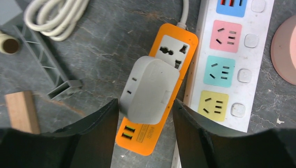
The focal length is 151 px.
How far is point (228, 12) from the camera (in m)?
0.175
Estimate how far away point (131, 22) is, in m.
0.207
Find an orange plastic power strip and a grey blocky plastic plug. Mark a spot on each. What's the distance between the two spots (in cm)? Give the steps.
Orange plastic power strip: pixel (139, 140), depth ≈ 18.2 cm
Grey blocky plastic plug: pixel (150, 92), depth ≈ 14.4 cm
Offset in the image plane ≈ 6.1 cm
Depth offset = 18.2 − 14.4 = 3.8 cm
Distance = √(offset in the image plane² + depth offset²) = √(6.1² + 3.8²) = 7.2 cm
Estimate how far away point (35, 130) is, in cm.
20.7
